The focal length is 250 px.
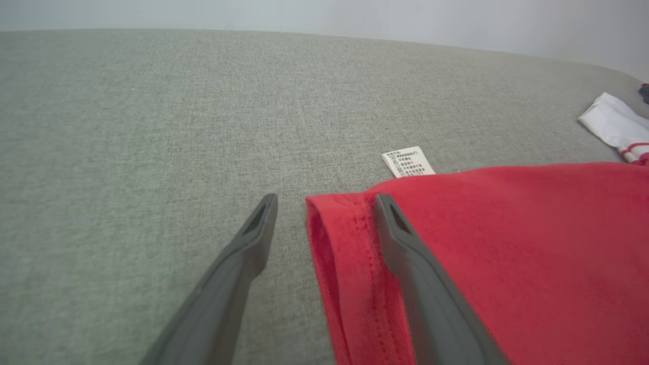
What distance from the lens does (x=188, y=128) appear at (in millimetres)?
123

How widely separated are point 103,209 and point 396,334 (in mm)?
121

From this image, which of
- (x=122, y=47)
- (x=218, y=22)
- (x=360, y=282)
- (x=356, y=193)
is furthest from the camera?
(x=218, y=22)

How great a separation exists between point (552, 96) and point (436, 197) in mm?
226

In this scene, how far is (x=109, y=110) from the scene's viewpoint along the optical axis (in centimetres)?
12.2

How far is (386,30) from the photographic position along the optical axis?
376mm

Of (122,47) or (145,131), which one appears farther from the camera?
(122,47)

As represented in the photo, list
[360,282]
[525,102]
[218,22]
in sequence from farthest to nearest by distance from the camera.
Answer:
[218,22] > [525,102] > [360,282]

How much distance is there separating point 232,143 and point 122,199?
52 mm

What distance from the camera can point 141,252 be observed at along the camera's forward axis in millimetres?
86

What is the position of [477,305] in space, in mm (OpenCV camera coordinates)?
(59, 44, 92)

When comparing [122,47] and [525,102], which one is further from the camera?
[525,102]

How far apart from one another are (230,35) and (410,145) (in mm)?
174

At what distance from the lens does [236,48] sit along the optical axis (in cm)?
18.0

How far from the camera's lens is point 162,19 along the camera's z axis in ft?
0.938

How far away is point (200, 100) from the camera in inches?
5.39

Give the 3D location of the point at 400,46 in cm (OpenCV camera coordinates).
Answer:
(7.4, -14.2, 23.6)

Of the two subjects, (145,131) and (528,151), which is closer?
(145,131)

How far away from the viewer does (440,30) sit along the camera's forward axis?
0.402 m

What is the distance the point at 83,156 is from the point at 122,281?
0.066 m

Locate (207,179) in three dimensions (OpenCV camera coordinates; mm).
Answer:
(-53, -5, 107)

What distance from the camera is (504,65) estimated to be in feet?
0.844

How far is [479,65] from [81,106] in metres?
0.318
